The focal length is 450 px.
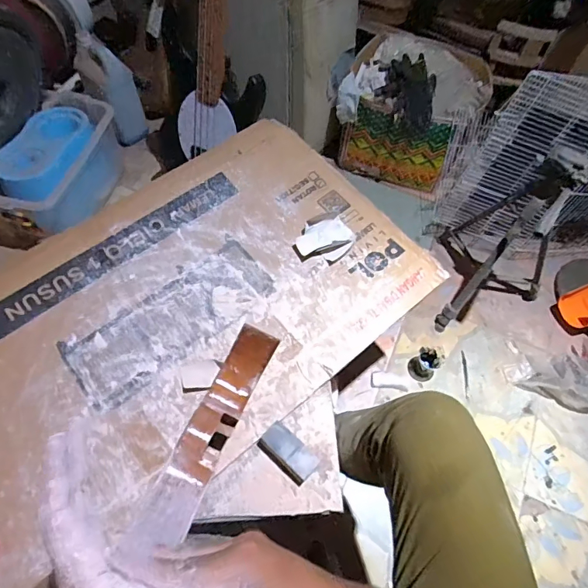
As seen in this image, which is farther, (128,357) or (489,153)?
(489,153)

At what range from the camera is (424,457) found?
0.50 m

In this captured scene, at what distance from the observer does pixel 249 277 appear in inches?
32.22

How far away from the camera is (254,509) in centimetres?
66.3

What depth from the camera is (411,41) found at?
4.466 feet

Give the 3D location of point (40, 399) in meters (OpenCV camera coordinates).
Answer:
(-0.398, 0.165, 0.707)

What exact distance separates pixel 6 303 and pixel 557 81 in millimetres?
1186

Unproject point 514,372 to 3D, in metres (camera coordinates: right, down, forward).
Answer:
(0.590, 0.210, 1.203)

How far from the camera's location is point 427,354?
1.18 m

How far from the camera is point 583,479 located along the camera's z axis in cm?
108.0

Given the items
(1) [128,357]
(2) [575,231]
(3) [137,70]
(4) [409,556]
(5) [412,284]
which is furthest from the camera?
(3) [137,70]

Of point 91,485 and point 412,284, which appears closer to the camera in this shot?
point 91,485

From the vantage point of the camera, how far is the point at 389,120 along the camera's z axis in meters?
1.27

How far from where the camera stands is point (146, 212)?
0.87 meters

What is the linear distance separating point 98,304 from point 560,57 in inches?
51.89

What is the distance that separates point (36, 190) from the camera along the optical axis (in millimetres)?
1233

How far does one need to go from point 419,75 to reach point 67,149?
1.02m

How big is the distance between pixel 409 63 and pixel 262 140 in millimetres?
643

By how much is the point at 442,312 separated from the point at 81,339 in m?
0.91

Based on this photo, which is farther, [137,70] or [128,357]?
[137,70]

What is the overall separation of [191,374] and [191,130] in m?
0.71

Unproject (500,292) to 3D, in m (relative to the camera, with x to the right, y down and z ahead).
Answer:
(0.601, -0.003, 1.308)

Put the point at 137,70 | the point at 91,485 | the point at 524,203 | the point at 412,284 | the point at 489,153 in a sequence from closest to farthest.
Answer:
the point at 91,485
the point at 412,284
the point at 524,203
the point at 489,153
the point at 137,70
